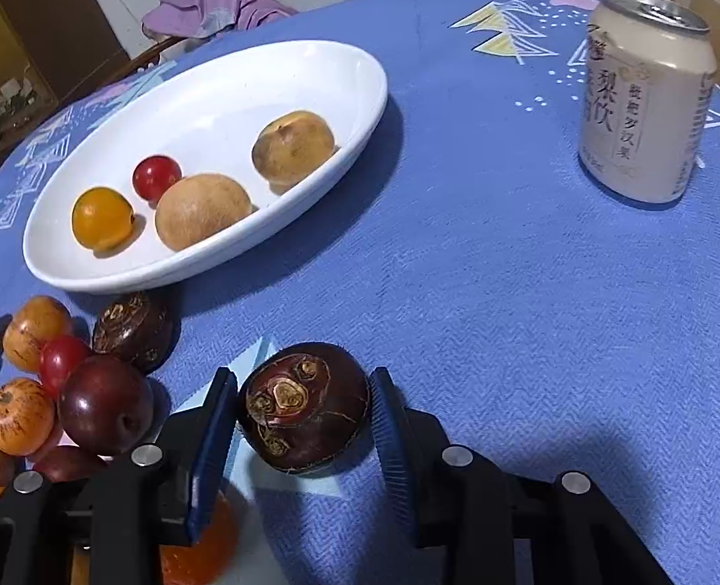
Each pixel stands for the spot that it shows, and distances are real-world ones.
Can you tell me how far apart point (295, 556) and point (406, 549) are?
0.116 ft

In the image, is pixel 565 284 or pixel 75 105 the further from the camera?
pixel 75 105

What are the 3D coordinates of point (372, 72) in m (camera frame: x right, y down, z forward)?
(0.011, -0.129, 0.217)

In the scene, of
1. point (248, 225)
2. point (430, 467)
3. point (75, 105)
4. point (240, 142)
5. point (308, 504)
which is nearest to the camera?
point (430, 467)

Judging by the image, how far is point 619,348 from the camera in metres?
0.128

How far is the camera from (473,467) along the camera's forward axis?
7.7cm

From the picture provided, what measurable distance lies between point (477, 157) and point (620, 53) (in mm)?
99

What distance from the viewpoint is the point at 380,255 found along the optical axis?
6.99 inches

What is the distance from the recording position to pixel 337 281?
17.4cm

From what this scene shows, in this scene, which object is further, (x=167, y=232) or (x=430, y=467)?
(x=167, y=232)

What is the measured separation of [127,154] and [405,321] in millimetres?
272

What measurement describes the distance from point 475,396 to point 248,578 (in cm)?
9.7

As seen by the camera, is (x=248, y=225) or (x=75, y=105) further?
(x=75, y=105)

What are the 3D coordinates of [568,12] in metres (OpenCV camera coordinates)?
(0.214, -0.262, 0.288)

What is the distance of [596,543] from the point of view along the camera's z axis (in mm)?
57

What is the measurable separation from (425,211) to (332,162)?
0.052m

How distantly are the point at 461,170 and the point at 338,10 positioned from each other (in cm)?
33.8

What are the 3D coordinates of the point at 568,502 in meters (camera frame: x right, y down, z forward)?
(0.042, 0.041, 0.065)

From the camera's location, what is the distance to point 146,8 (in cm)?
100.1

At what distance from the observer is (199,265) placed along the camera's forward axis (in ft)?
0.513

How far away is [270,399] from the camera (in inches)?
4.31

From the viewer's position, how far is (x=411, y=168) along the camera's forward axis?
0.682 ft

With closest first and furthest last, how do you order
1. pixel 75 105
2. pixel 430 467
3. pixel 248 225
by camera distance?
pixel 430 467, pixel 248 225, pixel 75 105
